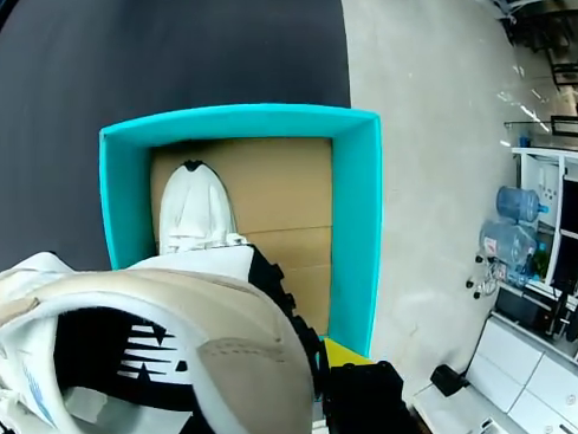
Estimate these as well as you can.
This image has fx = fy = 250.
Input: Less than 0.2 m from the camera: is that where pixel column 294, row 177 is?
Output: No.
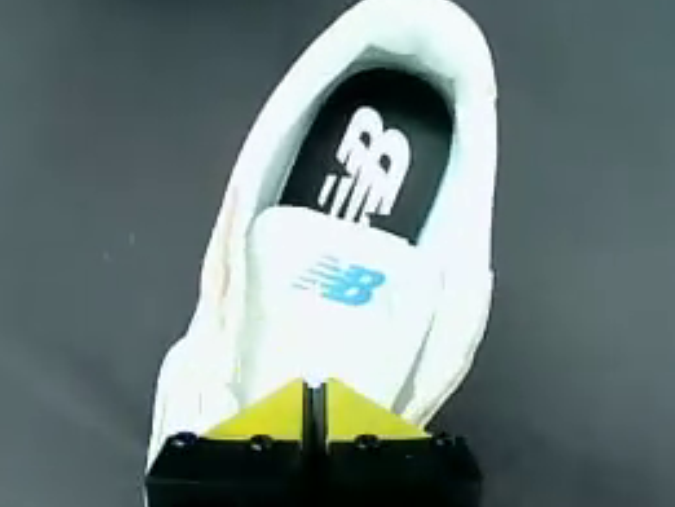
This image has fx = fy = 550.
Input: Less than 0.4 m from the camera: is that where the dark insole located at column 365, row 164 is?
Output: Yes.
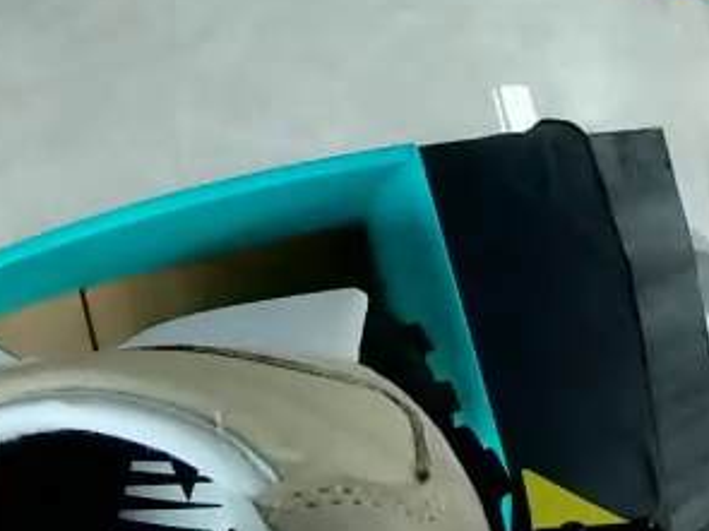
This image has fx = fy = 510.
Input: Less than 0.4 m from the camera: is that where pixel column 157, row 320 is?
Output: Yes.
